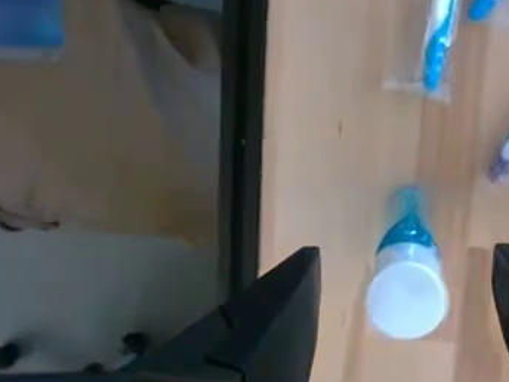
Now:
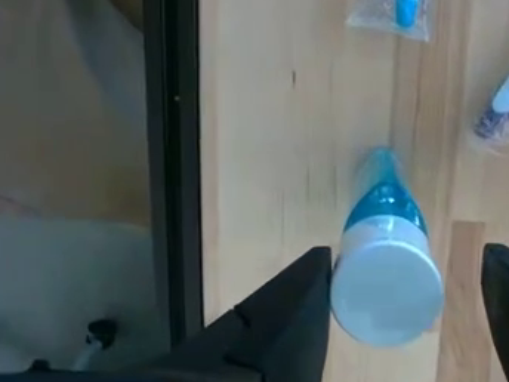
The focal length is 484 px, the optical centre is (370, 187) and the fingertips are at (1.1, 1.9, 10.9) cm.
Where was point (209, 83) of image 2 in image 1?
[270, 131]
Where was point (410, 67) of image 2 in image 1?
[434, 122]
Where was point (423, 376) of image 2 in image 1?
out of view
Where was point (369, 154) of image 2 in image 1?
[398, 192]
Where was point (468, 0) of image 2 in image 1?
[482, 71]
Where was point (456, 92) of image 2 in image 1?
[471, 143]
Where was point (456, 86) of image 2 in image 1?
[471, 139]
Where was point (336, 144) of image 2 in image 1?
[371, 183]
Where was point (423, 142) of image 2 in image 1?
[443, 183]
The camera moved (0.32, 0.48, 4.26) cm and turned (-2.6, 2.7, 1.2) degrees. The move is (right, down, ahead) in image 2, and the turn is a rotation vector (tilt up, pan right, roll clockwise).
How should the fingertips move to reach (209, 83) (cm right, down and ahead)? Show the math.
Match in image 1: (270, 131)
Lens distortion: small
Without the rotation = (270, 131) rotated by (2.6, -2.7, -1.2) degrees = (244, 110)
Shift in x = 244 - 209 = 35 px
Pixels from centre = 244 - 370 = -126 px
Depth = (focal length * move right - pixels from centre * move ahead) / shift = (484 * 0.32 - (-126) * 4.26) / 35 = (154.88 - (-536.76)) / 35 = 691.64 / 35 = 19.8 cm
Right of the camera = (x - centre x) * depth / focal length = (209 - 370) * 19.8 / 484 = -6.6 cm
Down from the camera = (y - centre y) * depth / focal length = (83 - 187) * 19.8 / 484 = -4.3 cm
Offset = (right, down, depth) - fingertips = (-6.6, -4.3, 19.8) - (1.1, 1.9, 10.9) = (-7.7, -6.2, 8.9) cm
Would closing now pinch that exact spot? no
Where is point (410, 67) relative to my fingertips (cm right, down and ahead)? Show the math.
Match in image 1: (434, 122)
Lens distortion: small
Without the rotation = (434, 122) rotated by (2.6, -2.7, -1.2) degrees = (410, 99)
Shift in y = 99 - 67 = 32 px
Pixels from centre = 99 - 187 = -88 px
Depth = (focal length * move down - pixels from centre * move ahead) / shift = (484 * 0.48 - (-88) * 4.26) / 32 = (232.32 - (-374.88)) / 32 = 607.2 / 32 = 19.0 cm
Right of the camera = (x - centre x) * depth / focal length = (410 - 370) * 19.0 / 484 = 1.6 cm
Down from the camera = (y - centre y) * depth / focal length = (67 - 187) * 19.0 / 484 = -4.7 cm
Offset = (right, down, depth) - fingertips = (1.6, -4.7, 19.0) - (1.1, 1.9, 10.9) = (0.5, -6.6, 8.1) cm
Would closing now pinch that exact spot? no
